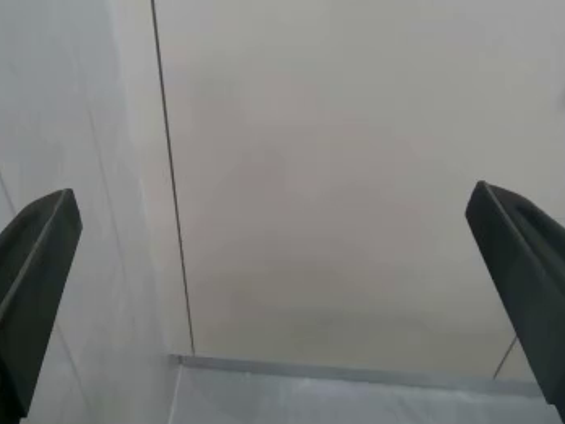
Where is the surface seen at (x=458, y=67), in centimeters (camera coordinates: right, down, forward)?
(14.2, -11.7, 44.7)

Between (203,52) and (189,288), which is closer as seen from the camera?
(203,52)

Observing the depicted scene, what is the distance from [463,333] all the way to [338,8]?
1.441 ft

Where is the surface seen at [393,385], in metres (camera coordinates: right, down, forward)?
(0.159, 0.251, 0.771)

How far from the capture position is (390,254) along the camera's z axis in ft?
1.930

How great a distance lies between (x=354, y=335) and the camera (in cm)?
68.3

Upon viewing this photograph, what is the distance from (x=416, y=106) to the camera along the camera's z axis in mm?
471

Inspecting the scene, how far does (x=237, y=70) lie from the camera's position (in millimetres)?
451

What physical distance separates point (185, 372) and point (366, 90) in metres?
0.493

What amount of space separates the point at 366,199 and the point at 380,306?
6.57 inches

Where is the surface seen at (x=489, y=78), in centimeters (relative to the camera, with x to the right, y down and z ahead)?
(16.9, -10.9, 45.3)

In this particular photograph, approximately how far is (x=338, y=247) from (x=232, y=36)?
25.8cm

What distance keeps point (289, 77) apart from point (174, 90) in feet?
0.334

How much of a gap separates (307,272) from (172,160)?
0.206 metres

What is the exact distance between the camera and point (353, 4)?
1.360 feet

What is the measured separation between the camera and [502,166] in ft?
1.666

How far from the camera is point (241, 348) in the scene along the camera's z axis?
0.706m

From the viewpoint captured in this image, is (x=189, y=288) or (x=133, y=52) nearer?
(x=133, y=52)

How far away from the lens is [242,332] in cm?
68.5

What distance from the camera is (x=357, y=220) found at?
21.99 inches
